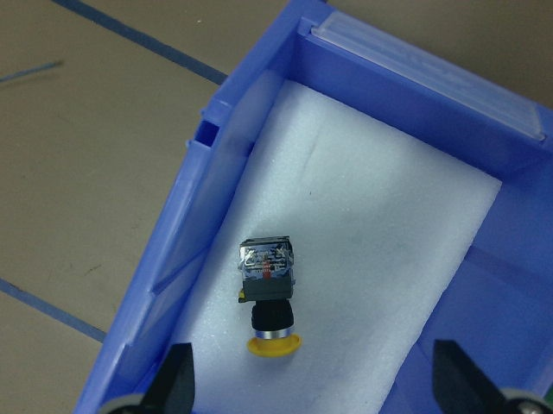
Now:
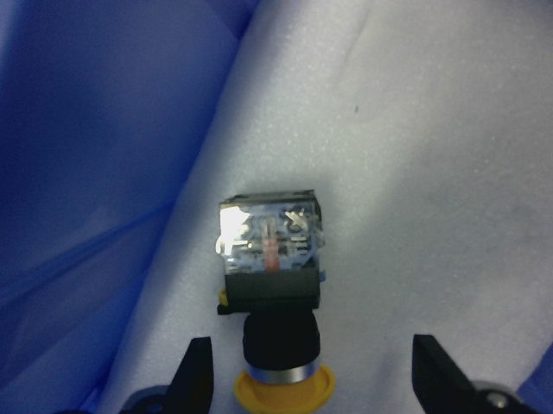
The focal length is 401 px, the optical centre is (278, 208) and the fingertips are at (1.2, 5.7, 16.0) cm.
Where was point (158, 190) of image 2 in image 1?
[206, 239]
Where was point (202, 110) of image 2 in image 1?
[229, 196]
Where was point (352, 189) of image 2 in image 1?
[310, 235]
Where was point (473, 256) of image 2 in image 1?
[378, 271]
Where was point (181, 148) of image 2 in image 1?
[218, 216]
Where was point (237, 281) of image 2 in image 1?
[248, 284]
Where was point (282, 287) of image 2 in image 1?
[272, 287]
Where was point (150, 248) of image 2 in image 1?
[198, 270]
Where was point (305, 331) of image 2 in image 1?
[284, 310]
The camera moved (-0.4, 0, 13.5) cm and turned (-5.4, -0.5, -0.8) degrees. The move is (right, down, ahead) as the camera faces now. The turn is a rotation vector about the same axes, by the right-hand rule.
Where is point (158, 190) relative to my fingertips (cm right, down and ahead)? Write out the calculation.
Match in image 1: (206, 239)
Lens distortion: small
Without the rotation = (206, 239) rotated by (5.4, 0.5, 0.8) degrees = (210, 200)
Disparity in x = 210 − 158 = 52 px
Pixels from centre = 210 − 278 = -68 px
Depth = (focal length × move right − pixels from centre × move ahead) ÷ disparity = (401 × (-0.4) − (-68) × 13.5) ÷ 52 = (-160.4 − (-918)) ÷ 52 = 757.6 ÷ 52 = 14.6 cm
Right of the camera = (x − centre x) × depth ÷ focal length = (158 − 278) × 14.6 ÷ 401 = -4.4 cm
Down from the camera = (y − centre y) × depth ÷ focal length = (190 − 208) × 14.6 ÷ 401 = -0.7 cm
From the fingertips = (right, down, depth) − fingertips = (-4.4, -0.7, 14.6) − (1.2, 5.7, 16.0) = (-5.6, -6.4, -1.4) cm
Would closing now pinch that exact spot? no
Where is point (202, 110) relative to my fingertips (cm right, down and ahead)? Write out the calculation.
Match in image 1: (229, 196)
Lens distortion: small
Without the rotation = (229, 196) rotated by (5.4, 0.5, 0.8) degrees = (233, 157)
Disparity in y = 157 − 110 = 47 px
Pixels from centre = 157 − 208 = -51 px
Depth = (focal length × move down − pixels from centre × move ahead) ÷ disparity = (401 × 0 − (-51) × 13.5) ÷ 47 = (0 − (-688.5)) ÷ 47 = 688.5 ÷ 47 = 14.6 cm
Right of the camera = (x − centre x) × depth ÷ focal length = (202 − 278) × 14.6 ÷ 401 = -2.8 cm
Down from the camera = (y − centre y) × depth ÷ focal length = (110 − 208) × 14.6 ÷ 401 = -3.6 cm
From the fingertips = (right, down, depth) − fingertips = (-2.8, -3.6, 14.6) − (1.2, 5.7, 16.0) = (-4.0, -9.3, -1.4) cm
Would closing now pinch that exact spot? no
